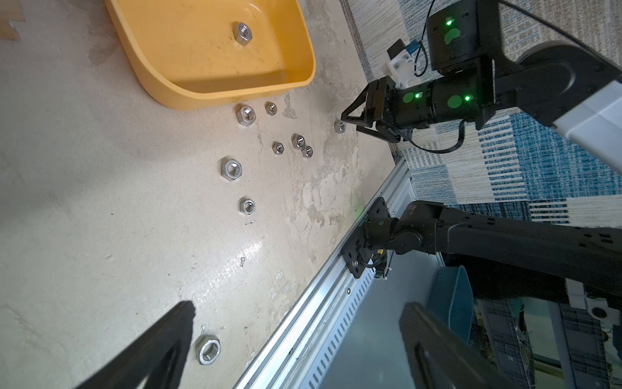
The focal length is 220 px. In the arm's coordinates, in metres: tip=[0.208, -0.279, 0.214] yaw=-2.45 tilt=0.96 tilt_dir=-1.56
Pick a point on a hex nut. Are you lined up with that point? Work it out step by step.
Hex nut: at (208, 345)
Going straight down, the gripper lands at: (181, 269)
Error right in the image ≈ 0.037 m
Error up in the image ≈ -0.080 m
Image right, in the arm's axes = (cos(yaw), sin(yaw)) = (cos(-2.45), sin(-2.45)) = (-0.770, -0.638)
Image up, in the arm's axes = (-sin(yaw), cos(yaw)) = (0.638, -0.770)
Move = error right × image right + error up × image up = 0.037 × (-0.770, -0.638) + (-0.080) × (0.638, -0.770) = (-0.080, 0.038) m
Target = tip + move = (0.208, -0.279) + (-0.080, 0.038) = (0.128, -0.241) m
Length of the move = √((-0.080)² + 0.038²) = 0.089 m
Lined up (within 0.02 m)? 0.089 ≥ 0.02, so no
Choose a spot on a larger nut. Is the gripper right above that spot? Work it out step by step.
Larger nut: at (299, 142)
Going straight down, the gripper lands at: (181, 269)
Error right in the image ≈ 0.162 m
Error up in the image ≈ 0.184 m
Image right, in the arm's axes = (cos(yaw), sin(yaw)) = (cos(-2.45), sin(-2.45)) = (-0.770, -0.638)
Image up, in the arm's axes = (-sin(yaw), cos(yaw)) = (0.638, -0.770)
Move = error right × image right + error up × image up = 0.162 × (-0.770, -0.638) + 0.184 × (0.638, -0.770) = (-0.007, -0.245) m
Target = tip + move = (0.208, -0.279) + (-0.007, -0.245) = (0.201, -0.524) m
Length of the move = √((-0.007)² + (-0.245)²) = 0.245 m
Lined up (within 0.02 m)? 0.245 ≥ 0.02, so no
